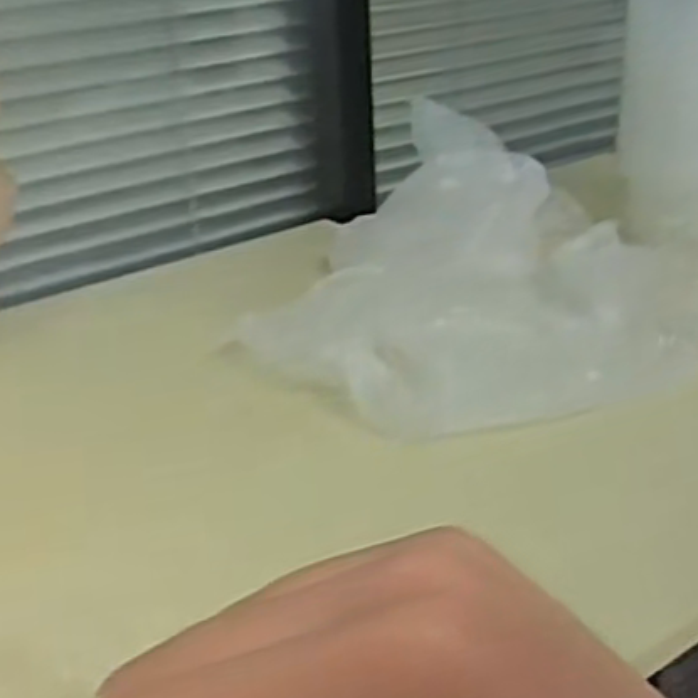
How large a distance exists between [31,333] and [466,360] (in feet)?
1.220

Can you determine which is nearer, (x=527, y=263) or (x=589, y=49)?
(x=527, y=263)

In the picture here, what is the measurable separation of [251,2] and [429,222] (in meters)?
0.370

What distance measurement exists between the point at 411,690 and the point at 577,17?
971 millimetres

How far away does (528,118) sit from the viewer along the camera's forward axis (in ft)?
3.603

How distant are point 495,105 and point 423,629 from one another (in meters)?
1.046

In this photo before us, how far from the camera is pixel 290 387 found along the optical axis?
704mm

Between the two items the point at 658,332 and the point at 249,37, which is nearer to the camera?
the point at 658,332

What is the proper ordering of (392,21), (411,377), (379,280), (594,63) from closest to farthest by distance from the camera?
(411,377) < (379,280) < (594,63) < (392,21)

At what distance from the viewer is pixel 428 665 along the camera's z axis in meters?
0.126

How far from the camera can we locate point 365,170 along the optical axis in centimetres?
106.5

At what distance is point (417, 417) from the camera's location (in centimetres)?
64.8

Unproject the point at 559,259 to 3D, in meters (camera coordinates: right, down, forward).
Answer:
(0.151, -0.063, 0.788)

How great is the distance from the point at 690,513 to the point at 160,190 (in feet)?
1.833

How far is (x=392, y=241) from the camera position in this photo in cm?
78.0

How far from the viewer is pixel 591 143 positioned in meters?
1.033

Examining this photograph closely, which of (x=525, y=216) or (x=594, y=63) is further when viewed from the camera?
(x=594, y=63)

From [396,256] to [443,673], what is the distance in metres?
0.648

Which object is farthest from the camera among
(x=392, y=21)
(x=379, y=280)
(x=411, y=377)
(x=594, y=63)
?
(x=392, y=21)

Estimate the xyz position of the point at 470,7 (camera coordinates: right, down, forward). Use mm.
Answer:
(122, -340, 1114)

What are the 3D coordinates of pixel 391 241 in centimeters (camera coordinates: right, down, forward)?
(3.0, -7.6, 78.2)

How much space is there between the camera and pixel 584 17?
1.003 metres

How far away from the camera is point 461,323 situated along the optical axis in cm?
70.1
